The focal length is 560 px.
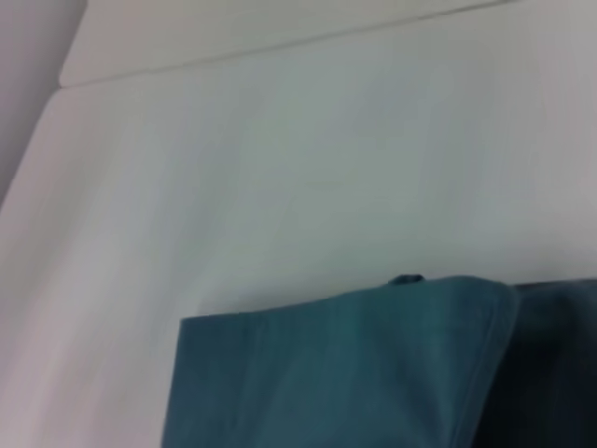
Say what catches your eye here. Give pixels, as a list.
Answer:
- shirt [346, 364]

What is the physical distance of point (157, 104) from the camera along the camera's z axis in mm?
560

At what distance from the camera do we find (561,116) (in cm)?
29.5

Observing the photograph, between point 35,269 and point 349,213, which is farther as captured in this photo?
point 35,269

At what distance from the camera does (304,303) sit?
0.34 metres

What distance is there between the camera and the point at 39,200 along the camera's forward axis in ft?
2.13

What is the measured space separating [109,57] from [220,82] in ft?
0.77

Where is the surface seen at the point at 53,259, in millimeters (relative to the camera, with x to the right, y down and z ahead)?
(-254, 34, 579)

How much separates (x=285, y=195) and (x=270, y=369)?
123 millimetres

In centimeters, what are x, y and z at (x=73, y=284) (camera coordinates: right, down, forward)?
(-21.8, 5.5, 53.8)

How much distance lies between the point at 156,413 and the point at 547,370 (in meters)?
0.27

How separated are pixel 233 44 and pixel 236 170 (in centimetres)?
13.9

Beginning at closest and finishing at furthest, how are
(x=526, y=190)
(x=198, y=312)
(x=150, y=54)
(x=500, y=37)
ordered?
(x=526, y=190), (x=500, y=37), (x=198, y=312), (x=150, y=54)

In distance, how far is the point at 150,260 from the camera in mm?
475

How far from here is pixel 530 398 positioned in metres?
0.25

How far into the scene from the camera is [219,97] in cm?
49.5

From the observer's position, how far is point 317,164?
0.39 meters
